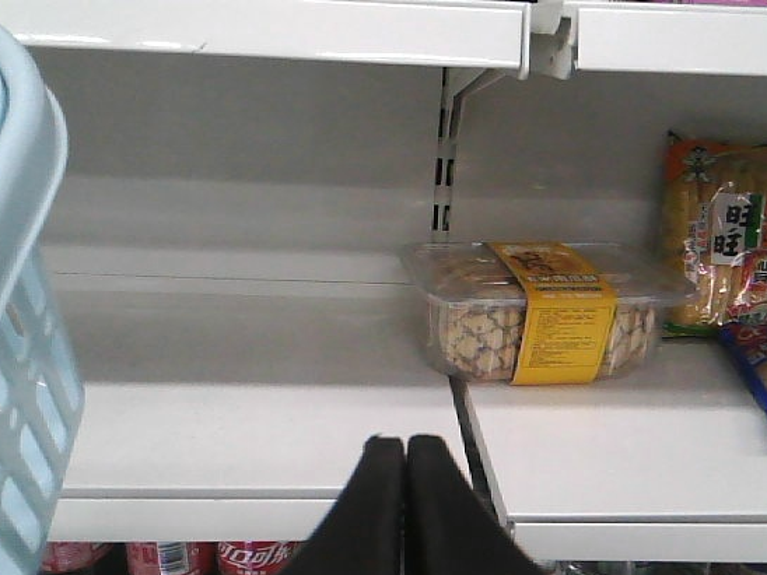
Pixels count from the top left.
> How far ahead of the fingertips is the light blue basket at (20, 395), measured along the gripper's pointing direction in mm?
82 millimetres
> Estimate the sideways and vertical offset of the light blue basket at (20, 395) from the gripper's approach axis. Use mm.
left by 114 millimetres; down by 25 millimetres
